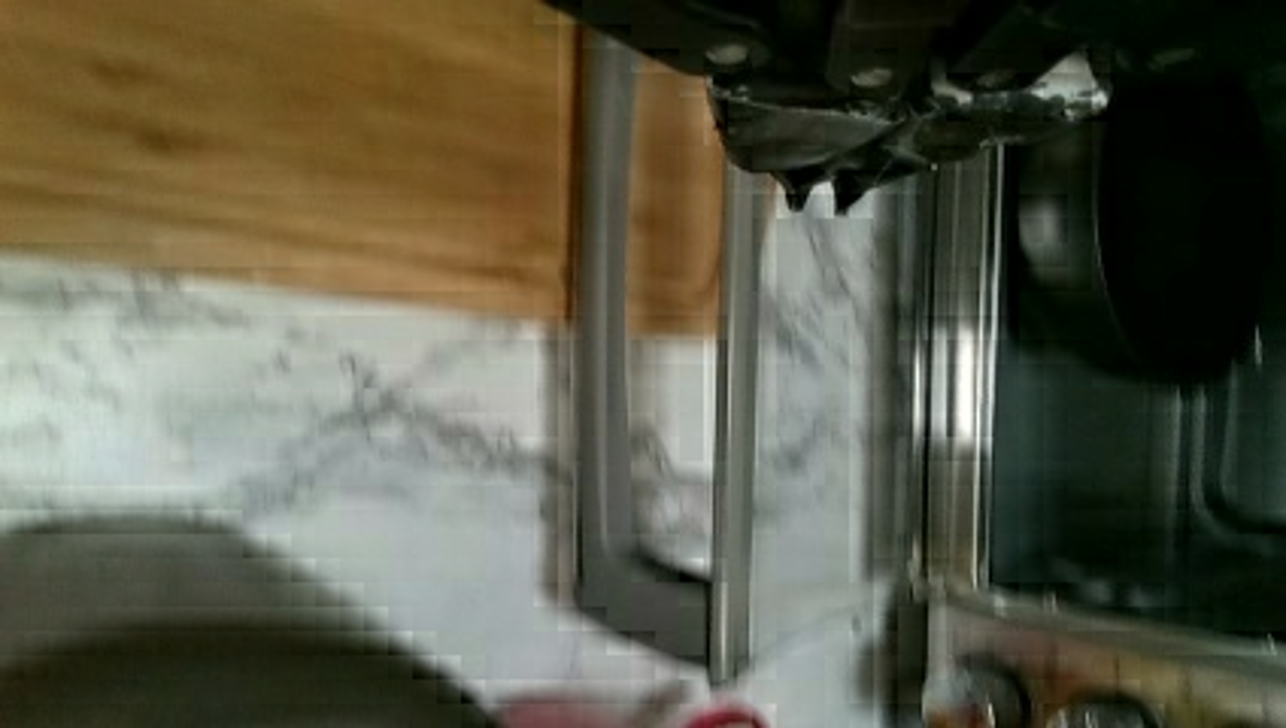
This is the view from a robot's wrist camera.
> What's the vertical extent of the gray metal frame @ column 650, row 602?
About 8.2 cm.
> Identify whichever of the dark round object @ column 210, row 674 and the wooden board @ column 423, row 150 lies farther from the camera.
The wooden board.
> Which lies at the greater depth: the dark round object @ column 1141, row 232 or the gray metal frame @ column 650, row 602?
The dark round object.
